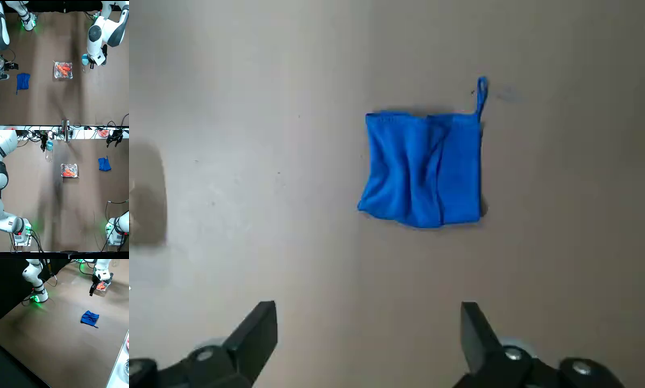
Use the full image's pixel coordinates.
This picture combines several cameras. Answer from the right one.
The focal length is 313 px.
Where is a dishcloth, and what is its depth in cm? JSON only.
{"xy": [422, 167], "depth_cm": 40.0}
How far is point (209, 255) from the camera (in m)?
0.462
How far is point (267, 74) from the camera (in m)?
0.397
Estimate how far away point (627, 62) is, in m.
0.376
